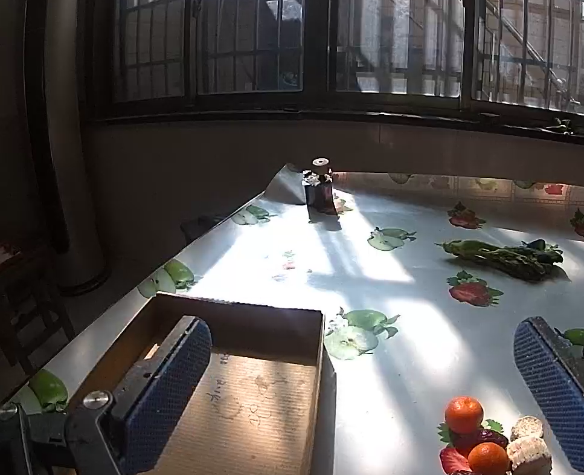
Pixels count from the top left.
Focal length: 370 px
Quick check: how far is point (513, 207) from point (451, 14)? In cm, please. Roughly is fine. The distance is about 99cm.
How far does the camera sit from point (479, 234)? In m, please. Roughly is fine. I'd say 0.61m.
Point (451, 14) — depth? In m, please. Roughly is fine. It's roughly 1.17m from the lens.
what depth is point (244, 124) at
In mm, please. 1512mm, roughly.
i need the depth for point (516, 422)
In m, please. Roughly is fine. It's roughly 0.24m from the lens.
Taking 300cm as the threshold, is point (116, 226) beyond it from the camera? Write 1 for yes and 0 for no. 0
